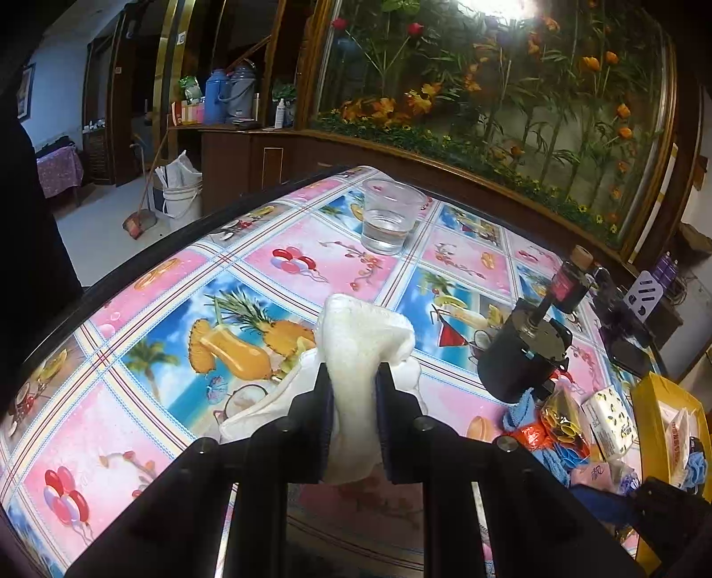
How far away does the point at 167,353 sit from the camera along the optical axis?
159 millimetres

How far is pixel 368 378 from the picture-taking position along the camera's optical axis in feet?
0.355

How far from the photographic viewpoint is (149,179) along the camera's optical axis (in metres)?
1.422

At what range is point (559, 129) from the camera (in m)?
0.807

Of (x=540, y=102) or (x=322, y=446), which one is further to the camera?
(x=540, y=102)

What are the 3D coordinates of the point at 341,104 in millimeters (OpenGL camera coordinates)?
(-69, 991, -1135)

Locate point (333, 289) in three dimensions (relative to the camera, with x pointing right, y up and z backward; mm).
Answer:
(-20, 9, -255)

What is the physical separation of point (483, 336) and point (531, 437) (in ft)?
0.403

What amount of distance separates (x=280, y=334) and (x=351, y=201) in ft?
0.915

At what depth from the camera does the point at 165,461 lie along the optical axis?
109 mm

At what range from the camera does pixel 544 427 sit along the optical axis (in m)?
0.136

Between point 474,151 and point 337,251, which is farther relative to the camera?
point 474,151

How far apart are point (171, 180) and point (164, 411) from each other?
1857 millimetres

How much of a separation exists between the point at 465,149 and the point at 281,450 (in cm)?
134.5

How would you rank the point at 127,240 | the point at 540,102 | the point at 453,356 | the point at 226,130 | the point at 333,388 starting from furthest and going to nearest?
the point at 127,240
the point at 226,130
the point at 540,102
the point at 453,356
the point at 333,388

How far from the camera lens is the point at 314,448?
73 mm

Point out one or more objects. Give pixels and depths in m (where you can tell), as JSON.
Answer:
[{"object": "yellow box", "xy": [663, 414]}, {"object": "white cloth", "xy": [361, 338], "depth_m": 0.117}]

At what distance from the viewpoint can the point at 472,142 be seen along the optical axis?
102.4 cm
